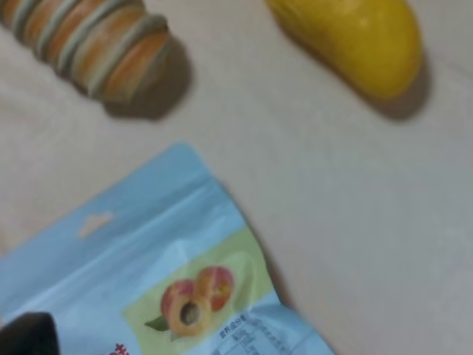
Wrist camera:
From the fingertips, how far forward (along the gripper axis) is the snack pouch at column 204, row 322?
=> About 174 millimeters along the axis.
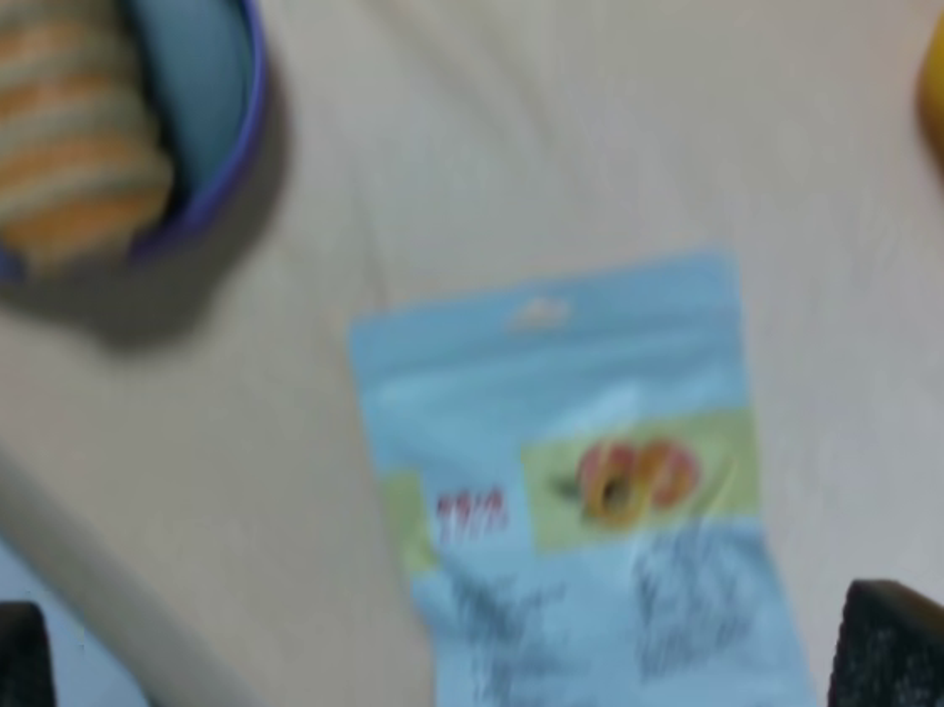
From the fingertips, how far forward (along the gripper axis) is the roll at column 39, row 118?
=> About 206 millimeters along the axis.
